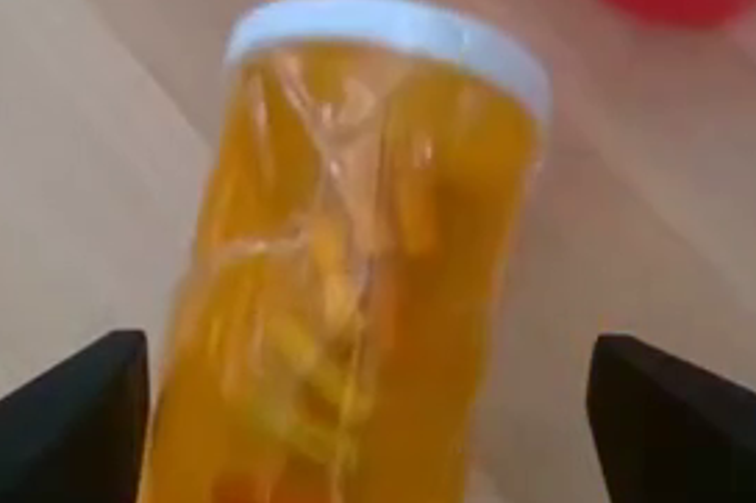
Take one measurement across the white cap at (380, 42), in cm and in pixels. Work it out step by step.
Physical size ≈ 4.2 cm
Endpoints: (245, 15), (550, 78)
Apparent size = √((550 − 245)² + (78 − 15)²) = 311 px
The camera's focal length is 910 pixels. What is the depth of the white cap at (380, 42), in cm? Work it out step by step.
Depth = focal length × physical size ÷ apparent size = 910 × 4.2 ÷ 311 = 12.3 cm
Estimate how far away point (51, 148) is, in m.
0.155
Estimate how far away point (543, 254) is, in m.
0.143
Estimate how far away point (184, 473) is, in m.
0.106
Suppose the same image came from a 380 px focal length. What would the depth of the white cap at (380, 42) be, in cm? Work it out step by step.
Depth = focal length × physical size ÷ apparent size = 380 × 4.2 ÷ 311 = 5.1 cm
